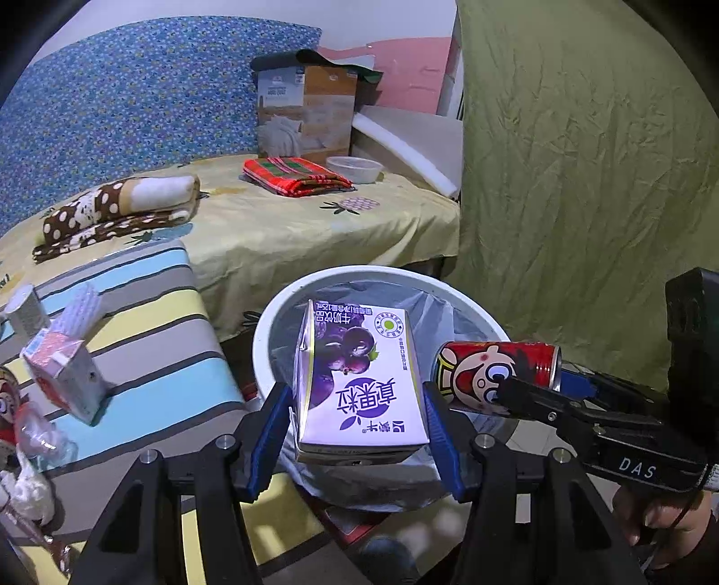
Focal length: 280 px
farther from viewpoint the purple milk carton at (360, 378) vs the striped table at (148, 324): striped table
